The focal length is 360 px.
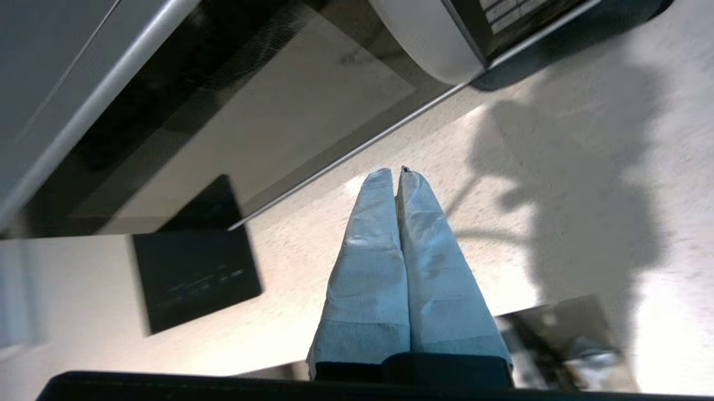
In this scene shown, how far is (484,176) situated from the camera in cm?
33.9

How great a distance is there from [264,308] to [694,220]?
1.516 feet

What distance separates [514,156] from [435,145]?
0.08 metres

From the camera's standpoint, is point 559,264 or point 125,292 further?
point 125,292

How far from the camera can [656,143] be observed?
271mm

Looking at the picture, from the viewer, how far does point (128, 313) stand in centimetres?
69.8

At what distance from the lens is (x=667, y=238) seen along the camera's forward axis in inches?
10.52

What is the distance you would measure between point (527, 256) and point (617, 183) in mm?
91

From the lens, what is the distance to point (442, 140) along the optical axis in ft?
1.18

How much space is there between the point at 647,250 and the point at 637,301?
40 mm

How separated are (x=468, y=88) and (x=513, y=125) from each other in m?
0.06

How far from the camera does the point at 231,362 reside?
0.53 meters

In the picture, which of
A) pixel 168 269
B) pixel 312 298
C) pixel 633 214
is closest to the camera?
pixel 633 214

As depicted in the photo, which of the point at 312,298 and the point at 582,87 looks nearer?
the point at 582,87

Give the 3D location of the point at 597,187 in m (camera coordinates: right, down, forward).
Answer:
(0.195, -0.012, 0.292)

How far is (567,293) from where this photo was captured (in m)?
0.30

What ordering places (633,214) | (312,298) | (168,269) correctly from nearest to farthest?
(633,214)
(312,298)
(168,269)

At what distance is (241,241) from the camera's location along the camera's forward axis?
20.34 inches

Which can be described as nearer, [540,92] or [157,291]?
[540,92]

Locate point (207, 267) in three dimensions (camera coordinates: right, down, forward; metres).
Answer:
(-0.235, 0.102, 0.558)

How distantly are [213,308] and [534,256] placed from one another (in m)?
0.46

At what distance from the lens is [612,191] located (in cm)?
28.6

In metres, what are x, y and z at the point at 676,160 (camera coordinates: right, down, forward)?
(0.235, -0.031, 0.264)
